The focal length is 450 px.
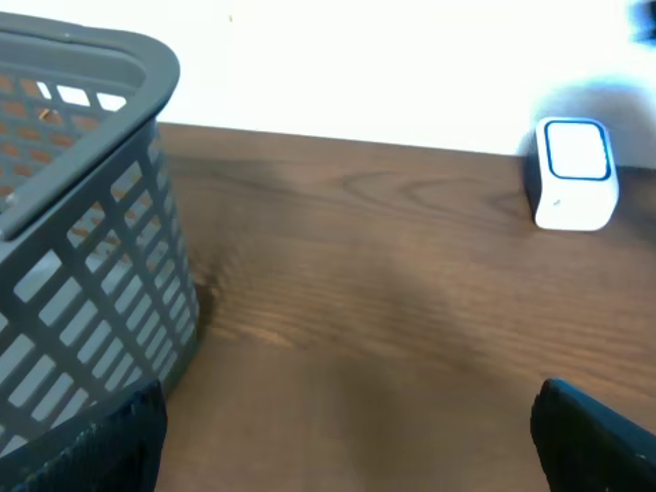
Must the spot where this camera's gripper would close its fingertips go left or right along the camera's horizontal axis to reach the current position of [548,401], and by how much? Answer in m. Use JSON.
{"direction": "right", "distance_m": 0.041}

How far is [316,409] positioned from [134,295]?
0.192 m

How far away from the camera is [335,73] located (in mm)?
587

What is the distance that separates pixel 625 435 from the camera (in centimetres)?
6.6

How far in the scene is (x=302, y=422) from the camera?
394 millimetres

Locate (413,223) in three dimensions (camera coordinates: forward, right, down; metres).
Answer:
(0.543, 0.105, -0.028)

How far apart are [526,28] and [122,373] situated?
0.531 m

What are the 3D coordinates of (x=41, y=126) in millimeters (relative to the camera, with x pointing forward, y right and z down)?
(343, -217, -91)

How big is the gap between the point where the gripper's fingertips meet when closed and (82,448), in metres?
0.048

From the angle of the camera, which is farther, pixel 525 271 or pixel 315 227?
pixel 315 227

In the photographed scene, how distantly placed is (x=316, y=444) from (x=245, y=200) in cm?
31.9

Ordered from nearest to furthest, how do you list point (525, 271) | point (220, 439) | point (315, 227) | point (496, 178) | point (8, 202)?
point (8, 202) → point (220, 439) → point (525, 271) → point (315, 227) → point (496, 178)

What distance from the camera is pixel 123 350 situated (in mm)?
305

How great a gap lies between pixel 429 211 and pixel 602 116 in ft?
0.830

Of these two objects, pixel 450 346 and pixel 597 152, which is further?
pixel 597 152

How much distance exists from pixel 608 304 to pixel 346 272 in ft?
0.931

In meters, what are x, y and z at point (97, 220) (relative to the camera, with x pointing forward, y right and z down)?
(0.261, -0.133, -0.015)

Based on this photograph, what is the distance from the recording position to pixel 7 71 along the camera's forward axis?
0.314m

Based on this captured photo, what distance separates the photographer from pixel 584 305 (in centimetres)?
45.9

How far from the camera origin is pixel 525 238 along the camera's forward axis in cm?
52.0

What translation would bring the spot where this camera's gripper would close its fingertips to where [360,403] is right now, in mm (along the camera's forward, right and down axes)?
(307, 27, 110)

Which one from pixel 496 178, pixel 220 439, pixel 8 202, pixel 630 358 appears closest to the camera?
pixel 8 202

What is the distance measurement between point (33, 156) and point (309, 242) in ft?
0.918

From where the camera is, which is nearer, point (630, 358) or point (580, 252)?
point (630, 358)

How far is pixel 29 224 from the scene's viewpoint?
187 mm

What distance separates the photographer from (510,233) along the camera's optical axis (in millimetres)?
527

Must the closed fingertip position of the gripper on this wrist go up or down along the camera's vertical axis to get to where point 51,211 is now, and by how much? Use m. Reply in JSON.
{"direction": "up", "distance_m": 0.049}
